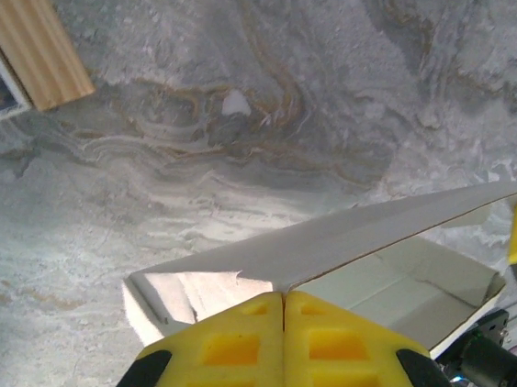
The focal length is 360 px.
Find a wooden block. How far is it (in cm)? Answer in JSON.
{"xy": [16, 9], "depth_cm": 16.7}
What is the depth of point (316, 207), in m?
0.31
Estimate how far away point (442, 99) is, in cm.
36.1
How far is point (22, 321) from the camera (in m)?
0.21
